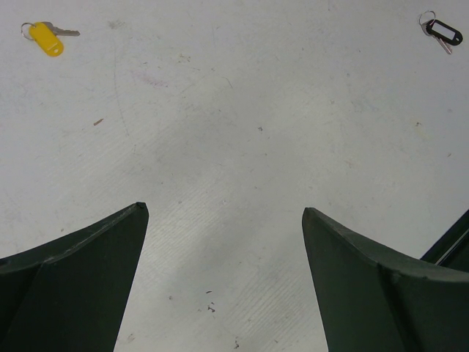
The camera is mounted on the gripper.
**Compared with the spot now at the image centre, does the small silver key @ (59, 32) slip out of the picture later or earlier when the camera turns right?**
Earlier.

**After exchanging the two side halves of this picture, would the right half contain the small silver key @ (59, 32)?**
Yes.

